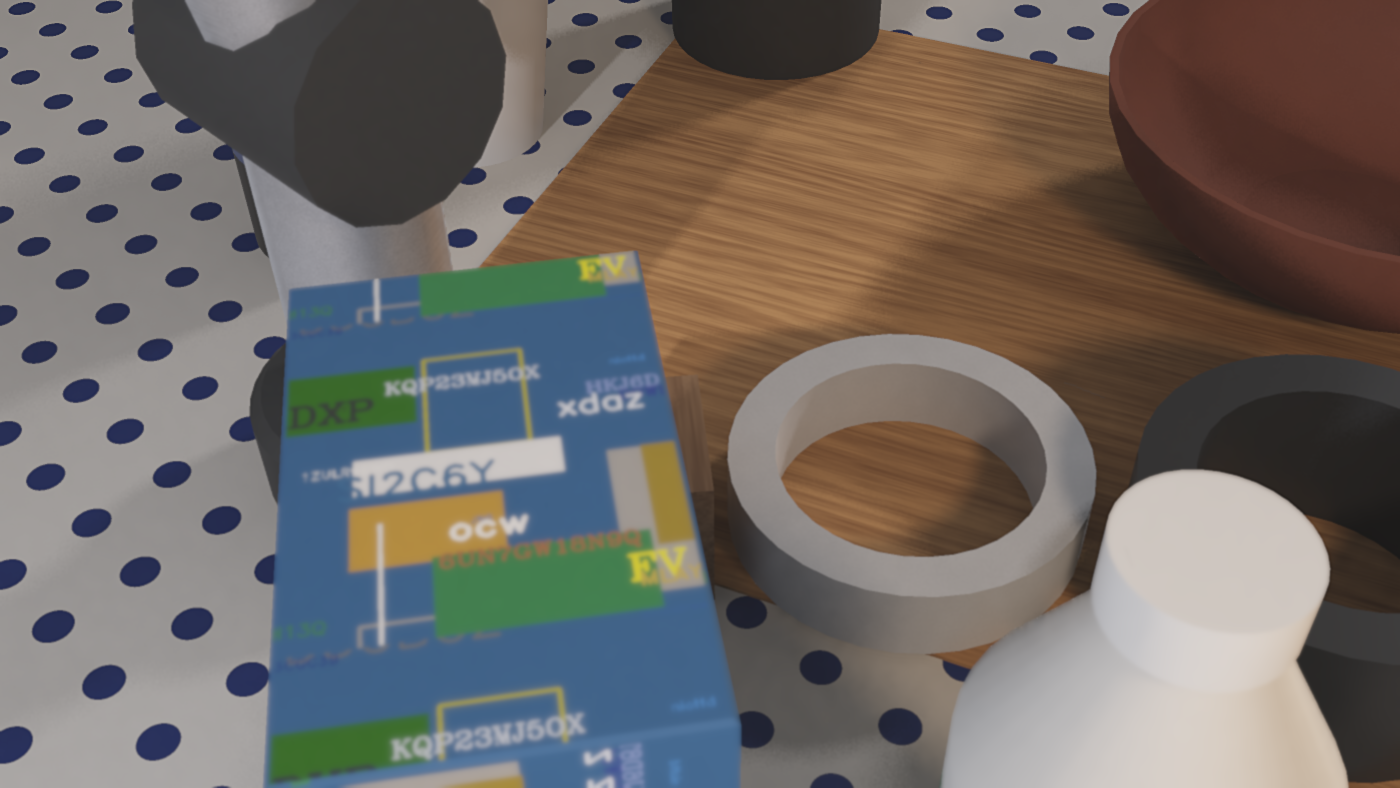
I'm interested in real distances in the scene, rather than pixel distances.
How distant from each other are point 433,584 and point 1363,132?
1.550 feet

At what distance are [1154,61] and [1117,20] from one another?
109 millimetres

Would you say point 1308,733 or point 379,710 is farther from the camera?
point 1308,733

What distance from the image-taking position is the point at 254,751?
389 millimetres

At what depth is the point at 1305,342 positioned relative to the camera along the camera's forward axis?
496 mm

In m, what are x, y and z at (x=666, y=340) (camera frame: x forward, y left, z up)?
(0.501, 0.011, 0.018)

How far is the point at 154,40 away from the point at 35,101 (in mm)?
294

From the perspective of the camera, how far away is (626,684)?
0.650 ft

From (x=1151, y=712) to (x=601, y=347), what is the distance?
0.330 ft

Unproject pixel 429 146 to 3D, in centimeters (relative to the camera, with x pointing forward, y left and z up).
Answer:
(36.0, 6.4, 5.9)

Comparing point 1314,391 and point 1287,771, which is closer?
point 1287,771

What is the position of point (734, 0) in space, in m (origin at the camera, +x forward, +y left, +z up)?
(0.596, -0.014, 0.154)

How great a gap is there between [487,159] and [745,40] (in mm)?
116

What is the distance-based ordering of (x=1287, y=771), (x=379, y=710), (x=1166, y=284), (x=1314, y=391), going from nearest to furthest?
(x=379, y=710), (x=1287, y=771), (x=1314, y=391), (x=1166, y=284)

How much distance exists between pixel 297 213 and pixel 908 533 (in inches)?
7.54

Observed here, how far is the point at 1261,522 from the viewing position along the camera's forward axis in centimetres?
21.5

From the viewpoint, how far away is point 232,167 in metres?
0.578

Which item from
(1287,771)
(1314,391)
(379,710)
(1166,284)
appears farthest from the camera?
(1166,284)

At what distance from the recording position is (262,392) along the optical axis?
434 mm

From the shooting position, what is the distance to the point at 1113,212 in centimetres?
54.9

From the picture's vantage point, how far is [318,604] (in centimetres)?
20.8

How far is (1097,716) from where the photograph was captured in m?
0.222
